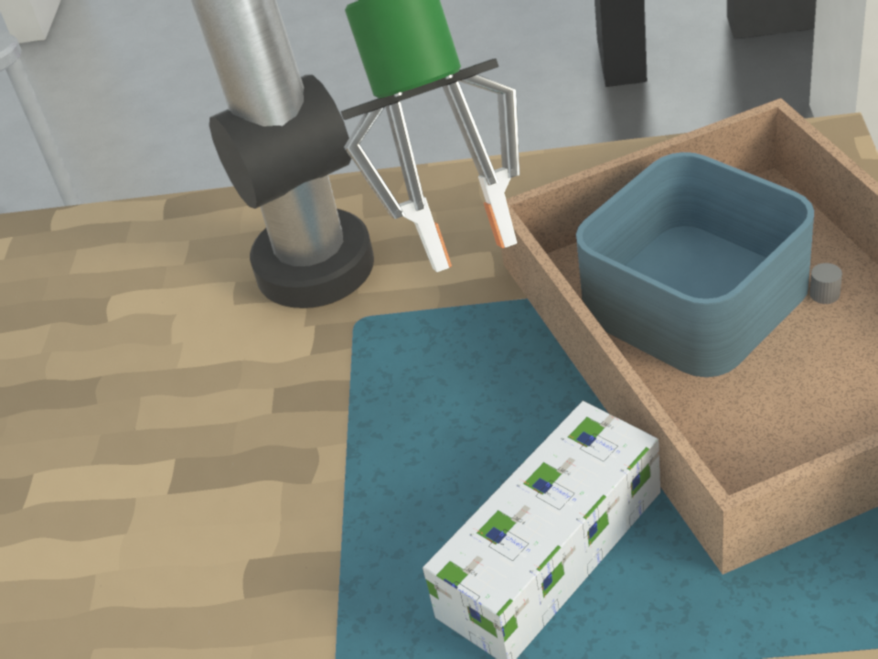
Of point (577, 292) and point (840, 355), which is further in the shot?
point (577, 292)

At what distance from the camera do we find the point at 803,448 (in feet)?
3.374

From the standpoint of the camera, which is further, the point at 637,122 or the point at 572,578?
the point at 637,122

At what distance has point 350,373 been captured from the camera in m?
1.164

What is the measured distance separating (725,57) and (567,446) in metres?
1.800

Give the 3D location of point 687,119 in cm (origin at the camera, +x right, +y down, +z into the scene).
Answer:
(47.2, -39.9, 247.0)

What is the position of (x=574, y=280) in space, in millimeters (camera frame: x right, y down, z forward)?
(126, -45, 1207)

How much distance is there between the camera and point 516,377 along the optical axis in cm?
113.2

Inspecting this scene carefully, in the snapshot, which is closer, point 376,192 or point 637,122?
point 376,192

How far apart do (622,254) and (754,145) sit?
183mm

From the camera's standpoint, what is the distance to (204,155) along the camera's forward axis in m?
2.610

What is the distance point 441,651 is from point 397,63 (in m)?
0.423

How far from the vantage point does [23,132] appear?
2.766 metres

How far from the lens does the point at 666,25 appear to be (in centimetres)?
271.4

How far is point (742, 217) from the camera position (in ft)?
3.868

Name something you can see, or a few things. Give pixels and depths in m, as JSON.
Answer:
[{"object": "cap", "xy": [825, 283], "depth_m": 1.123}, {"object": "bin", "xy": [697, 254], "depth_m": 1.204}]

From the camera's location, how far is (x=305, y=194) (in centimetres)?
117.3

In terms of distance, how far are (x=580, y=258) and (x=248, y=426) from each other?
324 millimetres
